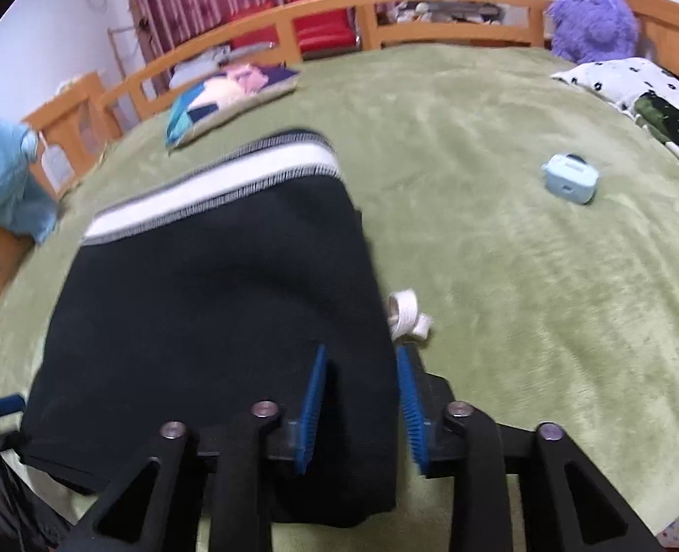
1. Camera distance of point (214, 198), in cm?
Around 20.5cm.
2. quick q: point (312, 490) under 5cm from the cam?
No.
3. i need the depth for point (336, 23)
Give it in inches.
Around 61.3in.
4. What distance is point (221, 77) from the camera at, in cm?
Around 61.8cm.
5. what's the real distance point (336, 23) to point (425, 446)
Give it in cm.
Around 229.7cm.
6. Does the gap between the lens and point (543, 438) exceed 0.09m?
No.
